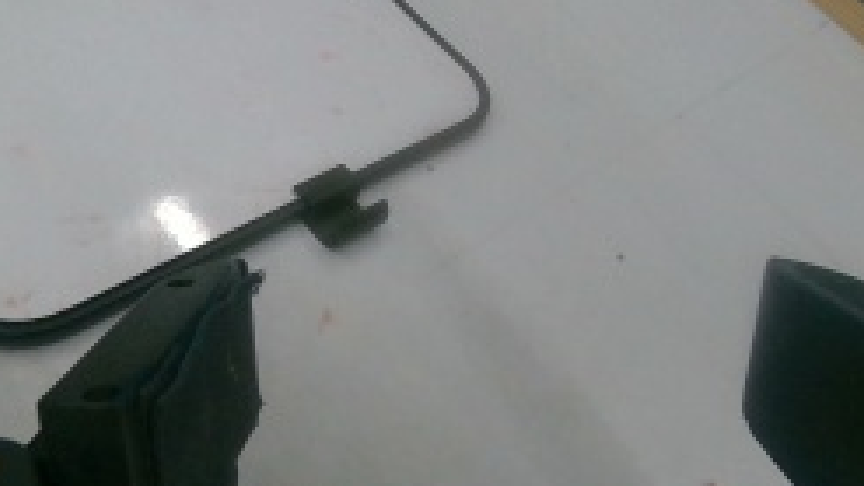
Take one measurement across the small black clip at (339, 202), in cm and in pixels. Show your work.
Real size ≈ 1.8 cm
Endpoints: (324, 172), (356, 234)
Size in the image = √((356 - 324)² + (234 - 172)²) = 70 px
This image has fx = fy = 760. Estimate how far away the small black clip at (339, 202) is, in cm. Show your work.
Distance = focal length × real size / size in the image = 760 × 1.8 / 70 = 19.5 cm
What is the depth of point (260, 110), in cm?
20.0
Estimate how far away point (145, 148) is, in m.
0.18
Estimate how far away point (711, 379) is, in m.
0.21
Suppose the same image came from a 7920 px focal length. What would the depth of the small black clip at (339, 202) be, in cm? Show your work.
Distance = focal length × real size / size in the image = 7920 × 1.8 / 70 = 203.7 cm
